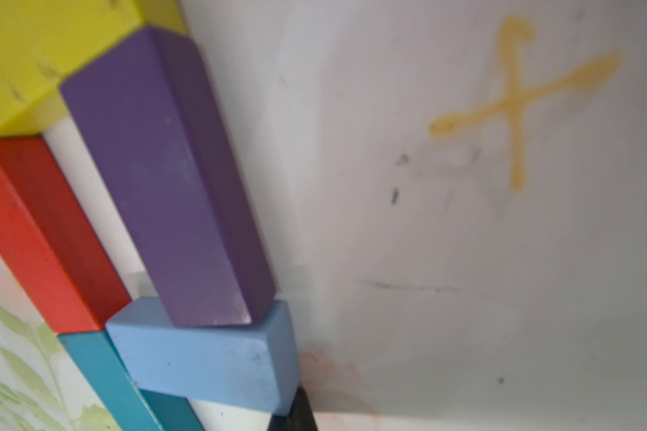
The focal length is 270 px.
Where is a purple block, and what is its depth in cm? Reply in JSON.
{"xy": [140, 101], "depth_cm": 5.2}
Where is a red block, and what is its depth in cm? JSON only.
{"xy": [8, 181], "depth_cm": 7.3}
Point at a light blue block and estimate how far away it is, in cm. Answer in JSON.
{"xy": [235, 364], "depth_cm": 7.3}
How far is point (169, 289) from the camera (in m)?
0.069
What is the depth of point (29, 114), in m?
0.065
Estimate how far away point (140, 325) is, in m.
0.081
